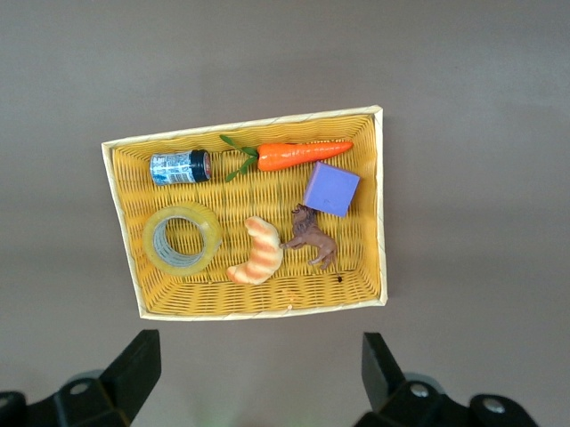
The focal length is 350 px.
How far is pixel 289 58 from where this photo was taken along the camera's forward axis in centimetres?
50.5

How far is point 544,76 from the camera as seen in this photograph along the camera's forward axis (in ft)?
1.622

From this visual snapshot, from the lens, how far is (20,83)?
1.737ft

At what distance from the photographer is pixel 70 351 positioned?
0.624 metres

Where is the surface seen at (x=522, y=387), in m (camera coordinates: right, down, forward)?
(0.411, 0.302, 0.597)

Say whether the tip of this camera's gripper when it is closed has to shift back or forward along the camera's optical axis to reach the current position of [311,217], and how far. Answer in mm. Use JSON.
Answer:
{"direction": "forward", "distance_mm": 365}

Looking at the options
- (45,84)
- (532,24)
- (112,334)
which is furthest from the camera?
(112,334)

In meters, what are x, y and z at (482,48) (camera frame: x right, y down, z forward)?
(0.280, -0.239, 0.490)

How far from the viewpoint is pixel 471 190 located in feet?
1.746

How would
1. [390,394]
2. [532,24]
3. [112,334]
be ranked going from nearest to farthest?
[390,394] → [532,24] → [112,334]

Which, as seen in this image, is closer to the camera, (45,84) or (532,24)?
(532,24)

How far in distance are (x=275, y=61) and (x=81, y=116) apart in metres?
0.315

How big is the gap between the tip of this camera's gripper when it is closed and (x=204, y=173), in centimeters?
38.5

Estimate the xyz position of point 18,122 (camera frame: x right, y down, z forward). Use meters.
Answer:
(-0.427, -0.147, 0.542)

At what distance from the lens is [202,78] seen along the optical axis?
0.516m

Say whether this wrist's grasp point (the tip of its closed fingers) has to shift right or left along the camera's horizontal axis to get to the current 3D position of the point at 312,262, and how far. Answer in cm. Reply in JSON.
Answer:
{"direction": "right", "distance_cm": 5.0}

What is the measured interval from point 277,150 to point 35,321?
53.6cm

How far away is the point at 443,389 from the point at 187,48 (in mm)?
706

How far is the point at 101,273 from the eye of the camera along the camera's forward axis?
0.591 meters

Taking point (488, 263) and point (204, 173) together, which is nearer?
point (204, 173)

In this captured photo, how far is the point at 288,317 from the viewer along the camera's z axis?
59.0 cm

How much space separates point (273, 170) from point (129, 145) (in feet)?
0.701

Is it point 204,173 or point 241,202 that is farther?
point 241,202

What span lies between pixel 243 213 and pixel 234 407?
367mm

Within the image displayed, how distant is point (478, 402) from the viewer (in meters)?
0.098

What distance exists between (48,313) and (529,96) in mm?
864

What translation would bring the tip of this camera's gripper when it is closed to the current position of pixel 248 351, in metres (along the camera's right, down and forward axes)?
(-0.058, 0.183, 0.444)
